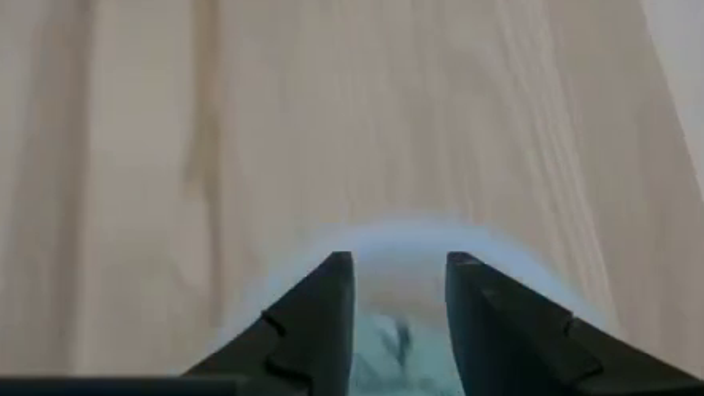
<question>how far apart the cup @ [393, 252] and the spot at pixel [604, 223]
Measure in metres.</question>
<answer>0.086m.</answer>
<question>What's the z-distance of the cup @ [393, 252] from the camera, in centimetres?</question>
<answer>19.3cm.</answer>
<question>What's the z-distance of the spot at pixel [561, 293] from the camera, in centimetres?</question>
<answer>19.5cm.</answer>
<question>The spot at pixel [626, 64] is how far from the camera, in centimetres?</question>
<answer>22.2cm.</answer>
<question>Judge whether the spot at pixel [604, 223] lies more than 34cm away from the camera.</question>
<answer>No.</answer>
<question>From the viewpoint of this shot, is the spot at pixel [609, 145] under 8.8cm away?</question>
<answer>No.</answer>
